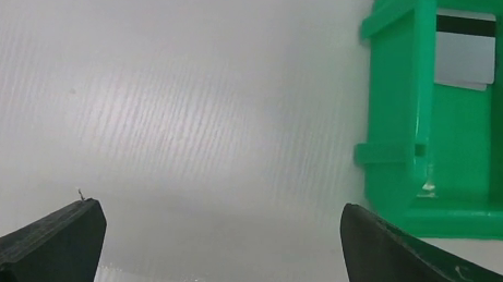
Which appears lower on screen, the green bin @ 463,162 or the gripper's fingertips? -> The gripper's fingertips are lower in the image.
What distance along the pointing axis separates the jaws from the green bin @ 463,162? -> That'd be 12.2 cm.
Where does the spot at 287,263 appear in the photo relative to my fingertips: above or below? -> The spot at 287,263 appears below the fingertips in the photo.
